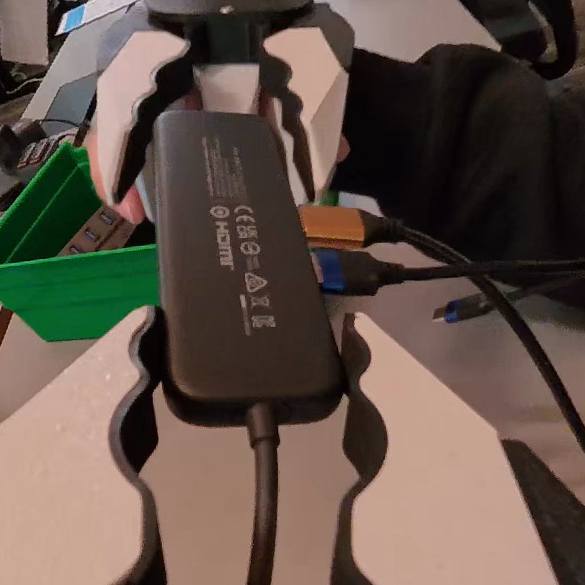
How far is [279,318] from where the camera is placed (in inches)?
5.15

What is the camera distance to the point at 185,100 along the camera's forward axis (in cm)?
26.4

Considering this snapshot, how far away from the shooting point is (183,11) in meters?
0.255

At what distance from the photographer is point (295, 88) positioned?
21.4 cm

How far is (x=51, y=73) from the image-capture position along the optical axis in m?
1.295

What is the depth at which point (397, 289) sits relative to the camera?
1.523 ft
